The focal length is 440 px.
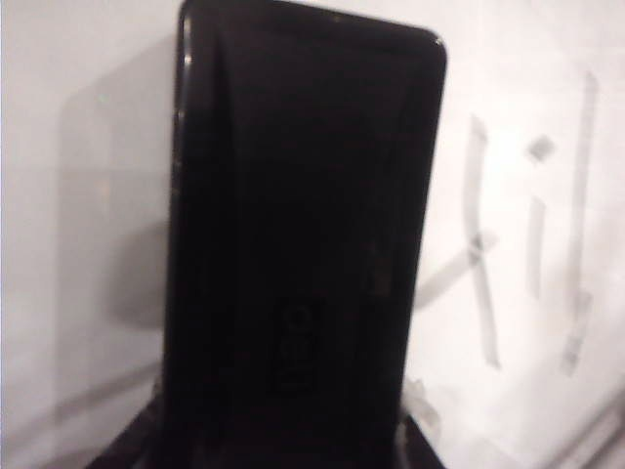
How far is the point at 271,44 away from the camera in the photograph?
0.260 feet

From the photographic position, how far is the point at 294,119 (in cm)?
8.2

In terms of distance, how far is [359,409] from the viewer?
3.69 inches

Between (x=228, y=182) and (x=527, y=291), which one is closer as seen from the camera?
(x=228, y=182)

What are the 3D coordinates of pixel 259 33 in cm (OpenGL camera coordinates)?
(-1.1, 3.6, -7.9)

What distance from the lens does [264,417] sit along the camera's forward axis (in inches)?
3.65

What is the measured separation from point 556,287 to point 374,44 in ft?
0.54

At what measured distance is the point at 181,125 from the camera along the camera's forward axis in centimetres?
7.9

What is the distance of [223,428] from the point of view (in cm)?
9.2

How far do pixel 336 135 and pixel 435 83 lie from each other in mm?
21

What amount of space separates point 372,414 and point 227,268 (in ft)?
0.14

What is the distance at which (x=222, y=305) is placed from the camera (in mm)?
86

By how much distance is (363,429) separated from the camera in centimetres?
9.5

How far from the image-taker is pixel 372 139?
8.5 centimetres

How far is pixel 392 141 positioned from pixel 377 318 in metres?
0.04

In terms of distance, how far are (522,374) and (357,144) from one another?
16.8cm

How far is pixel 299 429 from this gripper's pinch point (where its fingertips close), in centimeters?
0.6

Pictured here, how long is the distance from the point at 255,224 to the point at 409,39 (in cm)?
4.5

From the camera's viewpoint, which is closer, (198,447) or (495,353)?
(198,447)

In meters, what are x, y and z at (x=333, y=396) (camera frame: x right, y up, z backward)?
(0.003, -0.034, -0.093)

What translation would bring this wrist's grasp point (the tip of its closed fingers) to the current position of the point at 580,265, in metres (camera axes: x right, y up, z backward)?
(0.130, 0.024, -0.113)

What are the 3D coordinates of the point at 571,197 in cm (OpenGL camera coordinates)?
(10.9, 1.6, -19.3)
